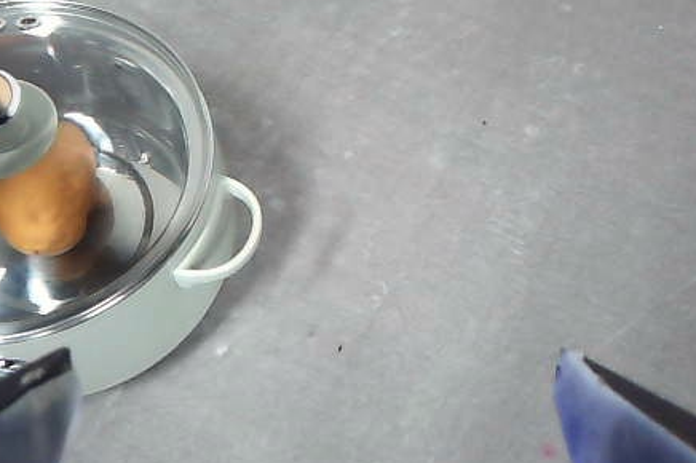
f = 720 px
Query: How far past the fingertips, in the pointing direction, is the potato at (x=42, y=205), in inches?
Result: 12.5
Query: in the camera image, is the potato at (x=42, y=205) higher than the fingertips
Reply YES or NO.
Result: YES
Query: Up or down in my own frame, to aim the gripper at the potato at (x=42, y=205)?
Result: down
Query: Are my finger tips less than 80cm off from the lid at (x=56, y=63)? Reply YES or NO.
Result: YES
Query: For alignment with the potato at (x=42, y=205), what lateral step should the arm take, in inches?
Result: left by 6.9
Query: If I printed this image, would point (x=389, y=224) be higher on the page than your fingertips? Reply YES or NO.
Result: YES
